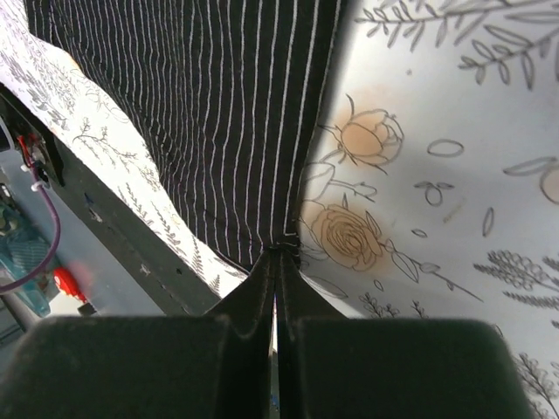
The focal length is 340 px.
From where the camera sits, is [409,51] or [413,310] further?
[413,310]

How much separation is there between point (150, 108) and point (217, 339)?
0.143m

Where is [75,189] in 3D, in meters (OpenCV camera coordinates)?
(-0.207, -0.024, 0.345)

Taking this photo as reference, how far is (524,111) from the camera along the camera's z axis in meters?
0.070

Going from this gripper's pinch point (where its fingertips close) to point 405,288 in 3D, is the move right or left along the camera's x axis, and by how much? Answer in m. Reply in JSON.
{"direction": "right", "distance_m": 0.044}

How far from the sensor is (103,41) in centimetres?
15.4

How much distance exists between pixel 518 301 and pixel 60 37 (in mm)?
227

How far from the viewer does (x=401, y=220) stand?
10.3 centimetres

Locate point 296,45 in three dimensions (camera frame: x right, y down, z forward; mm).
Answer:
(5, -46, 94)

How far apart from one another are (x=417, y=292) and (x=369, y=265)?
1.8cm

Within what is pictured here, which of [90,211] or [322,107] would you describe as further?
[90,211]

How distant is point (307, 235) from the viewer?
0.446ft

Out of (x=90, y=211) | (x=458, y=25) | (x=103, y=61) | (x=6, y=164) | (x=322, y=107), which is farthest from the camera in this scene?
(x=6, y=164)

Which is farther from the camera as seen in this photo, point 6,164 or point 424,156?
point 6,164

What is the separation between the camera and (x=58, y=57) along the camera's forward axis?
0.707ft

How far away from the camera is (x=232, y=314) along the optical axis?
79 millimetres

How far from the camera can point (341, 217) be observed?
11.9 cm

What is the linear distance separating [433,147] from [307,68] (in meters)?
0.040

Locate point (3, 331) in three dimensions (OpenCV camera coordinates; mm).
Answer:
(-1608, 687, 1978)

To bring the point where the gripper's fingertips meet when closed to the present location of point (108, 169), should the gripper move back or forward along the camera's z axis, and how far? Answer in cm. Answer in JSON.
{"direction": "forward", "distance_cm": 10.2}

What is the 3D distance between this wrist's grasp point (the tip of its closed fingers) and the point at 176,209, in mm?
61

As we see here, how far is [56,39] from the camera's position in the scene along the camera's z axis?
0.583ft

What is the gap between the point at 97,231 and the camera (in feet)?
1.193

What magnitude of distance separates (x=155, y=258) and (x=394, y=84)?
0.239m

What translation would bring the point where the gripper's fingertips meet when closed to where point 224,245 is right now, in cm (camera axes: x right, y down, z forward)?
(-2.4, -0.4, 1.2)

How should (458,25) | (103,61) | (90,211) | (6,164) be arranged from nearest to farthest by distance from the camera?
(458,25), (103,61), (90,211), (6,164)

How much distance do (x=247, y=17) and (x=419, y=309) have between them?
0.350 feet
